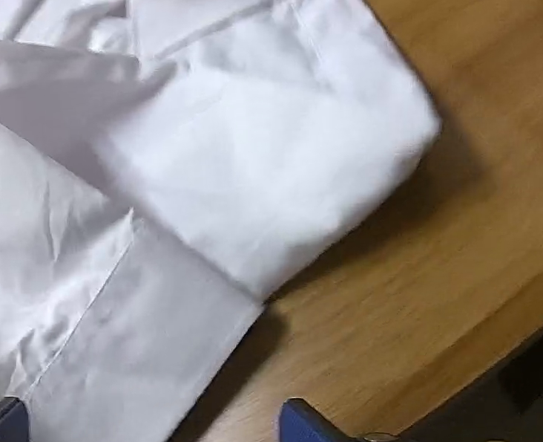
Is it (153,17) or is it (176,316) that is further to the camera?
(153,17)

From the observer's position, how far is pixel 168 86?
30.7 cm

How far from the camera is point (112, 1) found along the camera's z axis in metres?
0.363

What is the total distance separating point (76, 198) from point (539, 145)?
0.685ft

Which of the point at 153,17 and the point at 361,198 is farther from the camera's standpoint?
the point at 153,17

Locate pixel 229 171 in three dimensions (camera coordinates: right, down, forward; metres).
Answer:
(-0.019, -0.023, 0.264)

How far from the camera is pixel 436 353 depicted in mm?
208

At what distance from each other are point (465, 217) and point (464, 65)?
0.083 m

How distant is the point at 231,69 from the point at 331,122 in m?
0.073

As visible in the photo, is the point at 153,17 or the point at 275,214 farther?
the point at 153,17

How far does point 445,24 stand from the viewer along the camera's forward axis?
0.278 meters

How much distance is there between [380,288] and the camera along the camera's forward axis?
228 mm

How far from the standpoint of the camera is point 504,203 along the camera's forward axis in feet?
0.746

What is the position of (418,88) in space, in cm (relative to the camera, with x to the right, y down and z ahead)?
(6.8, -6.0, 24.8)

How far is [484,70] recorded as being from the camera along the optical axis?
259 millimetres

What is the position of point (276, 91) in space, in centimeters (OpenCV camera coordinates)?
(0.4, -6.4, 27.6)

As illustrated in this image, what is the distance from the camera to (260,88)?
28.1 cm

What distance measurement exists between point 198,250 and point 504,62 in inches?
6.98

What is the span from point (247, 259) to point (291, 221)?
2.5cm

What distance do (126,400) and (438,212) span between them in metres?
0.153

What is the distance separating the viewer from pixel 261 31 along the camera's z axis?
30.2 cm
